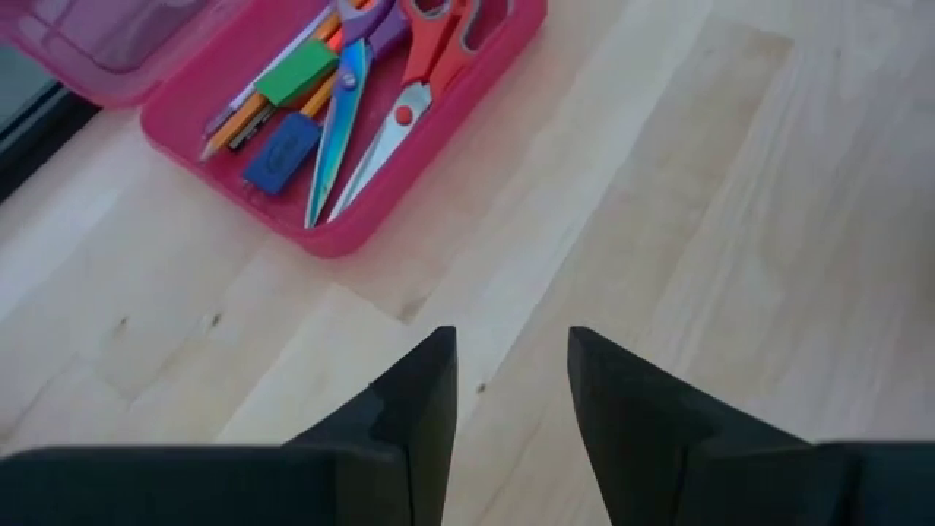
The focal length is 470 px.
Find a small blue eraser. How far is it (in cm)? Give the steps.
Position in the image: (273, 167)
Opposite edges: (258, 187), (310, 120)
Apparent span = sqrt((310 - 258)**2 + (187 - 120)**2) = 85 px
True span ~ 4.7 cm
Depth = focal length * true span / apparent span = 470 * 4.7 / 85 = 26.0 cm
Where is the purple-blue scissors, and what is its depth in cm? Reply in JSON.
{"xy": [374, 27], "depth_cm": 27.6}
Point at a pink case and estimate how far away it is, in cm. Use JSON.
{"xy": [135, 51], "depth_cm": 28.5}
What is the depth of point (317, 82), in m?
0.274
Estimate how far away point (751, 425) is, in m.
0.062
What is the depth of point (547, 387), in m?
0.208
